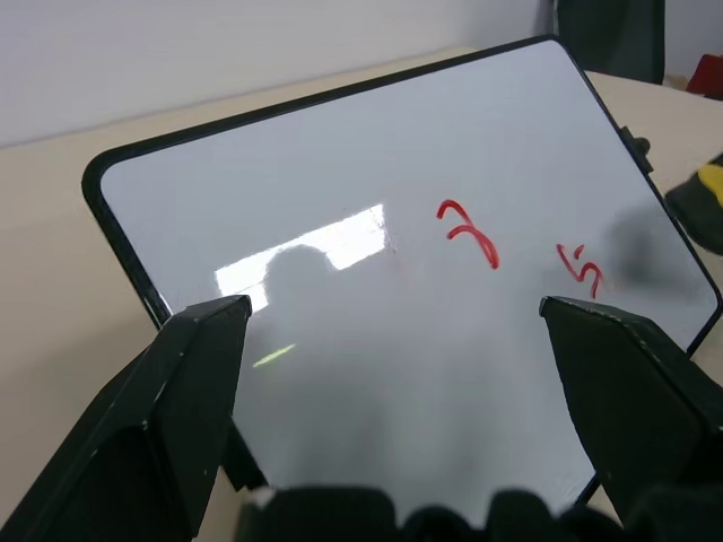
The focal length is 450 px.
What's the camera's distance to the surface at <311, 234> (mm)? ~146 mm
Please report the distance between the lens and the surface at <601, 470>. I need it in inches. ~3 in
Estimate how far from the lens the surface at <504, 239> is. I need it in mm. ~181 mm
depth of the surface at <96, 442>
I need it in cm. ~6 cm
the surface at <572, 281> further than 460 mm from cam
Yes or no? no
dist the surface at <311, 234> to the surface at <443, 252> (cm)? ~5 cm
